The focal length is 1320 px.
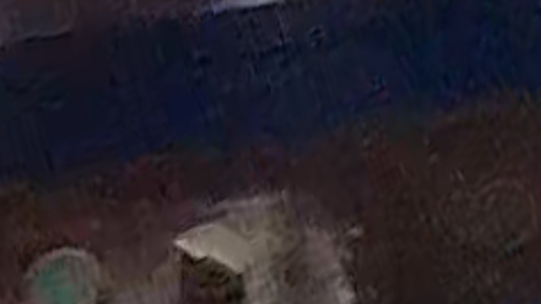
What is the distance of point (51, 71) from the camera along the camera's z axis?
550 mm

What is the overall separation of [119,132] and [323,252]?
0.350 ft

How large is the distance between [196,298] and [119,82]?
0.093m

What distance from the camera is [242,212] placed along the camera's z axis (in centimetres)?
52.6

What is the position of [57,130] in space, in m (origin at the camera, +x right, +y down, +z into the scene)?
(-0.089, -0.009, 0.569)

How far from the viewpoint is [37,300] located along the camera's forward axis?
1.768 ft

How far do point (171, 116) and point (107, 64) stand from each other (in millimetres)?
33

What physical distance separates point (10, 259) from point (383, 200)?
0.203m

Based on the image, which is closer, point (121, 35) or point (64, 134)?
point (121, 35)

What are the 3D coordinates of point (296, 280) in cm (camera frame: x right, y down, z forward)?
(1.0, 5.1, 52.8)

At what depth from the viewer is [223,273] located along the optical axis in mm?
526

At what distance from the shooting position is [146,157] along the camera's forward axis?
0.567 metres

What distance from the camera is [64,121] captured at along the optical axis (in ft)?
1.860

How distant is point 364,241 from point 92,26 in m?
0.135

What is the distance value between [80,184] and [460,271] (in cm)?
17.0

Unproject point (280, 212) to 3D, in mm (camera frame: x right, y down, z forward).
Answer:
(4, 24, 519)

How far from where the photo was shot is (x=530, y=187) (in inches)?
20.66

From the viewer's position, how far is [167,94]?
538mm

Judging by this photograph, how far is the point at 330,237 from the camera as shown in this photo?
20.56 inches
